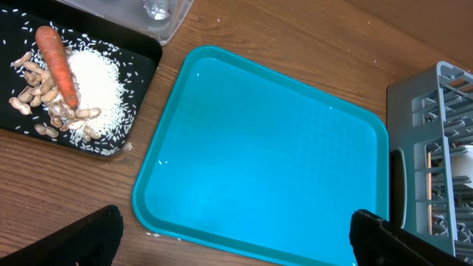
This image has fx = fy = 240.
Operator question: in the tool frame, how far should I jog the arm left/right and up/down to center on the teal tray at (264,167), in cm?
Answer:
right by 4 cm; down by 15 cm
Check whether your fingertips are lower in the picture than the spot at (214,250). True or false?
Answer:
false
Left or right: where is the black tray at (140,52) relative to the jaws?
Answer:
left
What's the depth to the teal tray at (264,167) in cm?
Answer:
approx. 38 cm
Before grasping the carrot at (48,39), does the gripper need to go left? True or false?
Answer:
true
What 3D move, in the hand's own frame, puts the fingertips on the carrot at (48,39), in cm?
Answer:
left by 25 cm; up by 5 cm; forward by 27 cm
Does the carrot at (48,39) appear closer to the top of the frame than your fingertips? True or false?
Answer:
true
